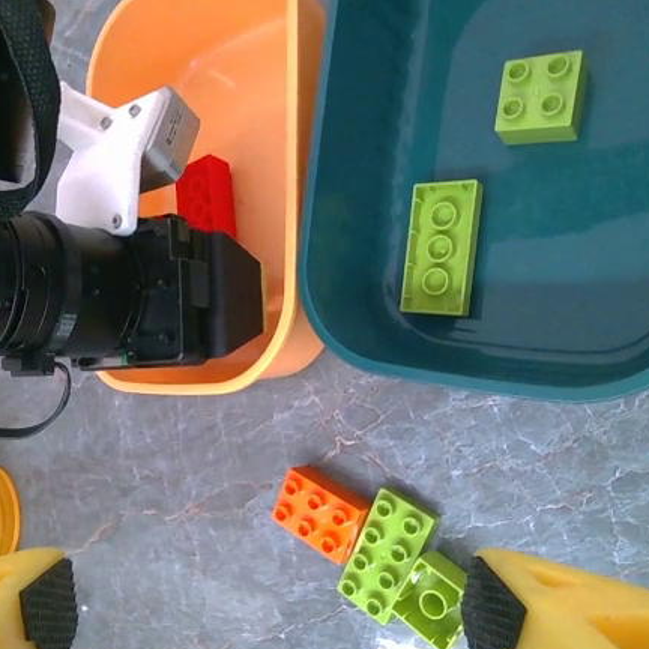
Input: Which way should a wrist camera swing, right or left, to re-center its view from the orange brick @ [317, 510] to the green square brick @ [546, 87]?
Output: Right
Input: If something struck the green square brick @ [546, 87] on its right as seen in the photo, would the green square brick @ [546, 87] move toward the middle or the edge of the frame?
Output: The middle
